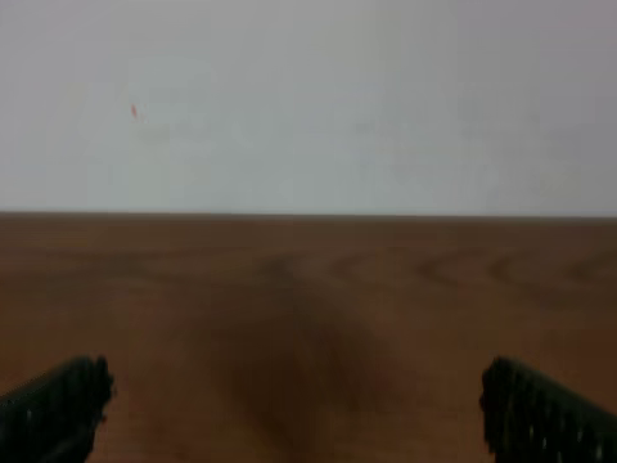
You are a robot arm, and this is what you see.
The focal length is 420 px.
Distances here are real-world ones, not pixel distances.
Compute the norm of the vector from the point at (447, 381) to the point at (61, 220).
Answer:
551 millimeters
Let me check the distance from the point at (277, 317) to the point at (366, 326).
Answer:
104 millimeters
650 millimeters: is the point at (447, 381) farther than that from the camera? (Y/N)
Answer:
N
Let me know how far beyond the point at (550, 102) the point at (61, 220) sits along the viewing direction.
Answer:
92 millimeters
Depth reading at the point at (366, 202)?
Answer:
592 millimeters
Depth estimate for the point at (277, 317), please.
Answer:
488 millimeters
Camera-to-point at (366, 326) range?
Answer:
482 millimeters
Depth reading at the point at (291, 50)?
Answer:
447 millimeters
